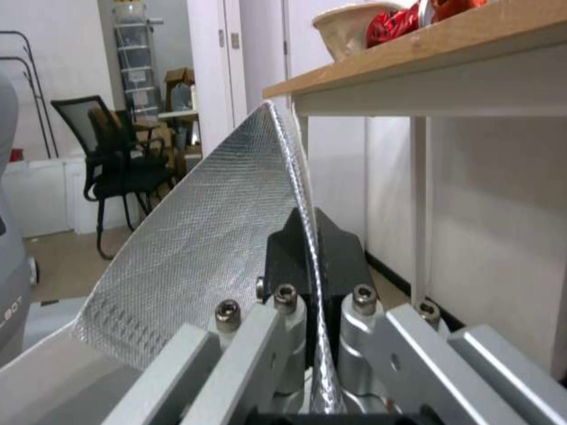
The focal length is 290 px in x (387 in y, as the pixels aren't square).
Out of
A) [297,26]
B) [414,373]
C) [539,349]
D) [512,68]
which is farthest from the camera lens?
[297,26]

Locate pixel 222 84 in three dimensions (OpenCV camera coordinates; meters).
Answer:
(-0.234, -0.371, 1.124)

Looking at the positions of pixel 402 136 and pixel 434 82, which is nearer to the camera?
pixel 434 82

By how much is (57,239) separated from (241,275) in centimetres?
291.0

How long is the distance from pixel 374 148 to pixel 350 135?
0.14 meters

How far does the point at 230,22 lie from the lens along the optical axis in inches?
42.10

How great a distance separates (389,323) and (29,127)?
3.74 m

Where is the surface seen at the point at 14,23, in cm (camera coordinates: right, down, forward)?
(-247.1, -130.5, 265.7)

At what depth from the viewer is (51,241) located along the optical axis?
2364 mm

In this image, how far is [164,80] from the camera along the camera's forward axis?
13.688 feet

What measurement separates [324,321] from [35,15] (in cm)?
377.8

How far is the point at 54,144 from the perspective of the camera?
2.90m

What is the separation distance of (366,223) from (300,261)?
1.58 meters

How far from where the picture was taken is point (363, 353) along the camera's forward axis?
8.8cm

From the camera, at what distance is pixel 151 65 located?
3722mm

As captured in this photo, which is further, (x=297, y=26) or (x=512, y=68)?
(x=297, y=26)

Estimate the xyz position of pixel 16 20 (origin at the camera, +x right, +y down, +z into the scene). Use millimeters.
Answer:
(-2453, -1324, 2660)

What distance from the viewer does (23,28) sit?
8.824 feet

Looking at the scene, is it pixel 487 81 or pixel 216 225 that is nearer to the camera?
pixel 216 225

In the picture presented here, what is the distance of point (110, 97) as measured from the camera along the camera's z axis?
3.06m

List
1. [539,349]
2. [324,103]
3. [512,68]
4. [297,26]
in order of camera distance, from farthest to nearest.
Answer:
[297,26] → [539,349] → [324,103] → [512,68]

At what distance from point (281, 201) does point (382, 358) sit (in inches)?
3.72

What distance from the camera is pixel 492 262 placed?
3.064ft
